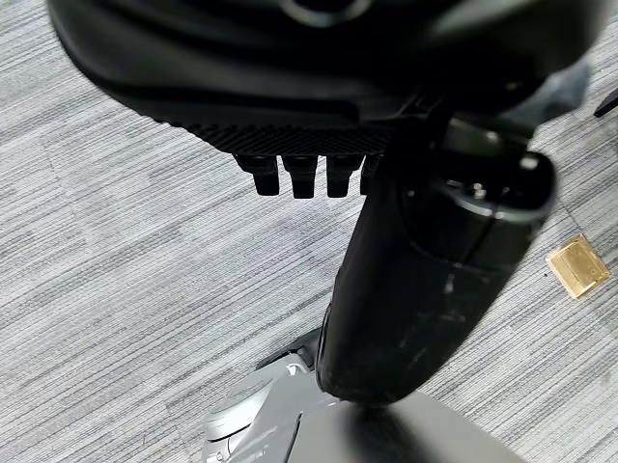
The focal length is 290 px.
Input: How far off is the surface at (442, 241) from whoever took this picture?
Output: roughly 0.050 m
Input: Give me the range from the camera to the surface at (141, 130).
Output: roughly 0.674 m
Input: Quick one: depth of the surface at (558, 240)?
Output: roughly 0.689 m
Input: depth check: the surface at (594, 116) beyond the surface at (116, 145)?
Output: yes
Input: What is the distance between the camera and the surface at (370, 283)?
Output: roughly 0.060 m
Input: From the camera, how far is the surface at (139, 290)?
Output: roughly 0.608 m
